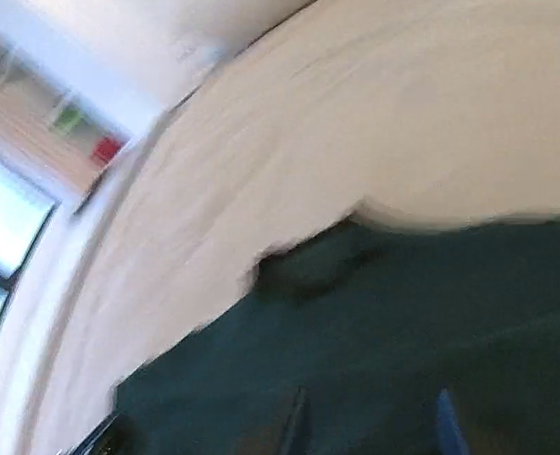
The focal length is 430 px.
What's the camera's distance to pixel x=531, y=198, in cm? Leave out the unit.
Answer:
19.2
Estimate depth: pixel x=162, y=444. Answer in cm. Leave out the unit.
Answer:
26.9
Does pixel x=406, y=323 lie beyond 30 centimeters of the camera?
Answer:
no
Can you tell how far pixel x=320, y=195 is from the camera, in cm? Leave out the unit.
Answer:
34.7
